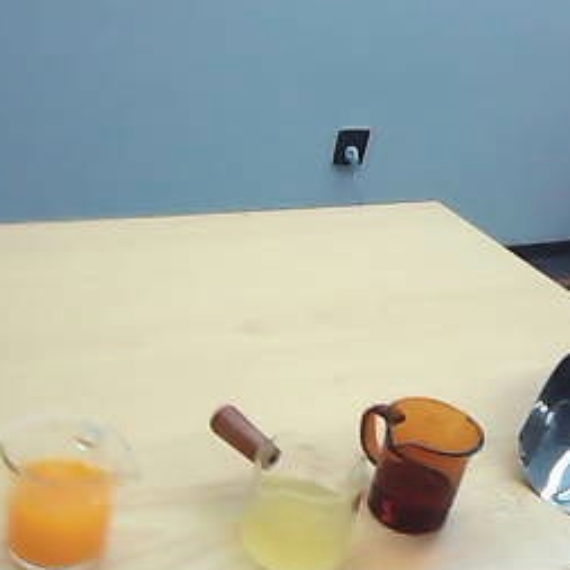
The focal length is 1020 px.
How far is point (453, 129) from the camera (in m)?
2.65
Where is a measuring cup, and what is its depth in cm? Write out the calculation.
Location: (417, 438)
Edge pixels: (422, 397), (422, 532)
Size in pixels = 532 - 397 = 135 px
Actual size: about 8.0 cm
Depth = focal length * actual size / size in pixels = 1020 * 8.0 / 135 = 60.4 cm
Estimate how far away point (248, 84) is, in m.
2.18
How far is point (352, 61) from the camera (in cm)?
232.3
